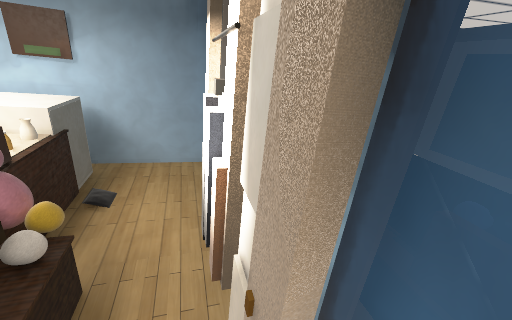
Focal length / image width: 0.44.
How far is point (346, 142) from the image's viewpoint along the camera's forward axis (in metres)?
0.42

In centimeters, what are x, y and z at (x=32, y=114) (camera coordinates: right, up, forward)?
(-238.0, 48.4, 247.4)

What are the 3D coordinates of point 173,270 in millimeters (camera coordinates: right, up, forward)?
(-760, -1017, 2140)

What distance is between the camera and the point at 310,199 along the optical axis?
448mm

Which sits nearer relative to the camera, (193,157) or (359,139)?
(359,139)

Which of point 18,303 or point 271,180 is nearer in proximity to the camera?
point 271,180

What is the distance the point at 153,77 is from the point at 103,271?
289.2cm

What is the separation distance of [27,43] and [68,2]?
30.63 inches

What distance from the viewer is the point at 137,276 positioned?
204.4 centimetres

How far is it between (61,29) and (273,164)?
4127 mm

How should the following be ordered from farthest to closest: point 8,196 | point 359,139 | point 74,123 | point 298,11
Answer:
point 74,123
point 8,196
point 298,11
point 359,139

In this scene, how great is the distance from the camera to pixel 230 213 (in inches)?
50.89

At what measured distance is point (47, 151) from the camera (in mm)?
2429

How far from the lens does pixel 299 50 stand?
0.46 m

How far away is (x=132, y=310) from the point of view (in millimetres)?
1768

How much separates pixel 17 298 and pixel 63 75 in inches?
131.59

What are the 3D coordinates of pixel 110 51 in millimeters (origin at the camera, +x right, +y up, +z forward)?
(-2172, 1620, 3469)

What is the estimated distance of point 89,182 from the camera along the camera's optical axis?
341.2cm

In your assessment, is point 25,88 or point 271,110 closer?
point 271,110

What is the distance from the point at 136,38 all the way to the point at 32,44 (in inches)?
51.21

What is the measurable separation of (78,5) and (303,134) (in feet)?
13.93

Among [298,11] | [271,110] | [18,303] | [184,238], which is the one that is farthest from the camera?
[184,238]

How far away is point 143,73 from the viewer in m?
3.70
